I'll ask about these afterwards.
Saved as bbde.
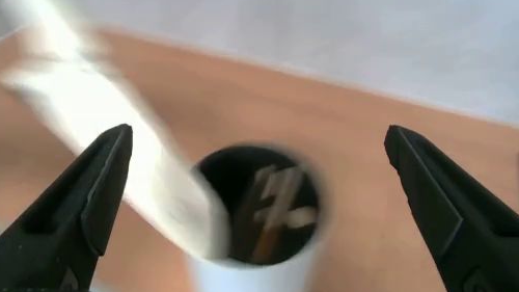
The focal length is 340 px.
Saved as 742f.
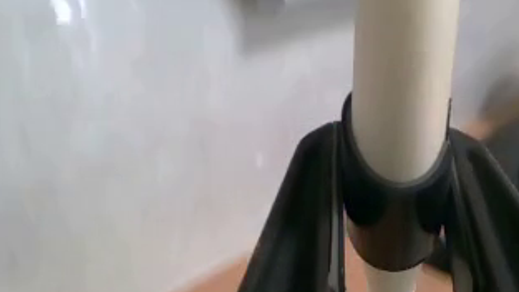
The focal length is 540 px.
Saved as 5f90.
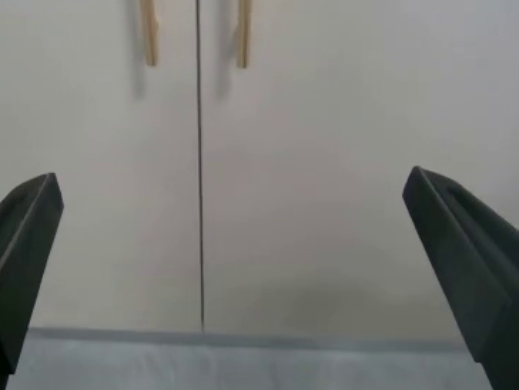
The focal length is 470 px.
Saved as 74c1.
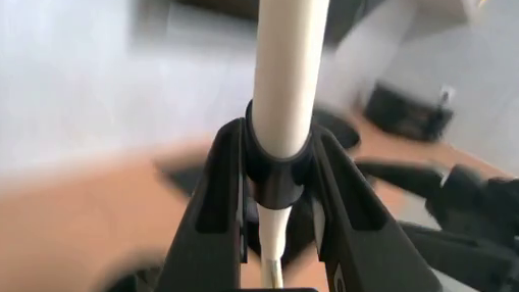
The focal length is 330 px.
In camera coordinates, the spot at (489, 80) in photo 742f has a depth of 42.6 inches.
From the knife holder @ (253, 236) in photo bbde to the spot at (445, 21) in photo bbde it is 20.1 inches.
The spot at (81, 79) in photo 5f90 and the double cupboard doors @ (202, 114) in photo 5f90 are 4.6 inches apart.
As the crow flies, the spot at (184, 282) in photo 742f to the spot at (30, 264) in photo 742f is 8.0 inches.
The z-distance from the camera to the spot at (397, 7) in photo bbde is 23.5 inches.
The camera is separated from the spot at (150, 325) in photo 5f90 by 27.0 inches.
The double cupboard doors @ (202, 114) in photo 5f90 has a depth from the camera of 17.8 inches.
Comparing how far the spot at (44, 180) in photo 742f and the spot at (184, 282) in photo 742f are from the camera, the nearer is the spot at (44, 180) in photo 742f.
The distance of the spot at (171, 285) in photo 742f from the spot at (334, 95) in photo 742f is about 15.1 inches.
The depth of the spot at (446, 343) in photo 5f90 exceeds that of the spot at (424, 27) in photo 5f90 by 16.4 inches.
